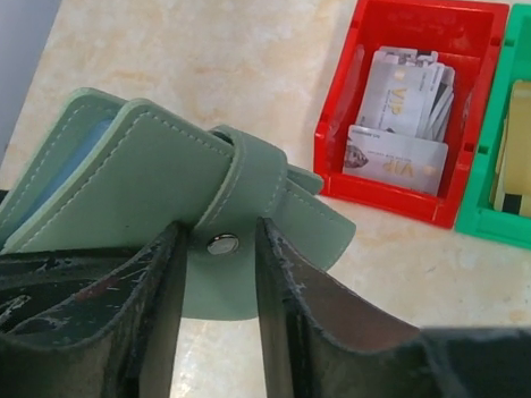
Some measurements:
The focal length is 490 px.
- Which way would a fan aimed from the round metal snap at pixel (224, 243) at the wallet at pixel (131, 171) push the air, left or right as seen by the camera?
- Left.
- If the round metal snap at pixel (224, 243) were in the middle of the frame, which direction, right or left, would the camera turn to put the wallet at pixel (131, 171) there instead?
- Left.
